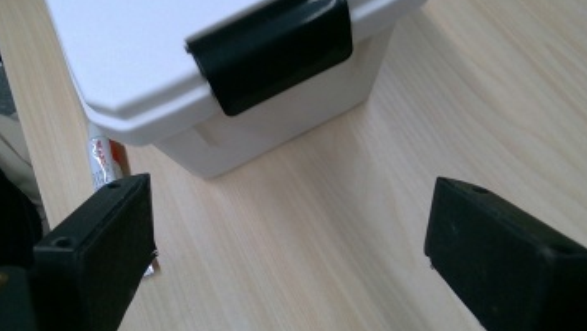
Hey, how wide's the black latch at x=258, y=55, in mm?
The width of the black latch at x=258, y=55 is 35 millimetres.

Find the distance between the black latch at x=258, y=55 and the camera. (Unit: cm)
Relative to the camera, the black latch at x=258, y=55 sits at a depth of 15.1 centimetres.

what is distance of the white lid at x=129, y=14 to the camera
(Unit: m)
Relative to the camera, the white lid at x=129, y=14 sits at a depth of 0.163 metres.

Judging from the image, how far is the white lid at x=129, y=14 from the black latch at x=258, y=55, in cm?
The actual distance between the white lid at x=129, y=14 and the black latch at x=258, y=55 is close to 6.4 centimetres.

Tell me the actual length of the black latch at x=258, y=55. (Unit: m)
The longest visible dimension of the black latch at x=258, y=55 is 0.065 metres.

